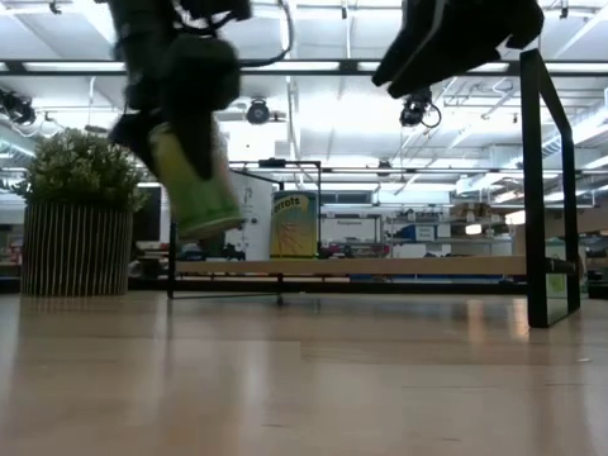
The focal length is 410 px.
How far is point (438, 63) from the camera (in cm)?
30.6
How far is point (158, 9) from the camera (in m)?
0.369
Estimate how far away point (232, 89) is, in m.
0.416
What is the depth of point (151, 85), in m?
0.379
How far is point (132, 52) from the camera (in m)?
0.363
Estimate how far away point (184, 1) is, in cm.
38.5
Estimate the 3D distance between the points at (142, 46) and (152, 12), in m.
0.034
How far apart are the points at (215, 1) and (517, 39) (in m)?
0.263
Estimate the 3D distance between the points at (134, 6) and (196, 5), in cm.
5.4
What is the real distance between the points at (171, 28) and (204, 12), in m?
0.038
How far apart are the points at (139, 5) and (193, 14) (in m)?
0.058
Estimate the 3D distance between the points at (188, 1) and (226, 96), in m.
0.091
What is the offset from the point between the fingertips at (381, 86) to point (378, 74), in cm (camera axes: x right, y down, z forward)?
0.2, -2.2, 3.1
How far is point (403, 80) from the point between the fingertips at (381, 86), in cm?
4.7
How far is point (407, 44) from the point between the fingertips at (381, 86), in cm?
5.9
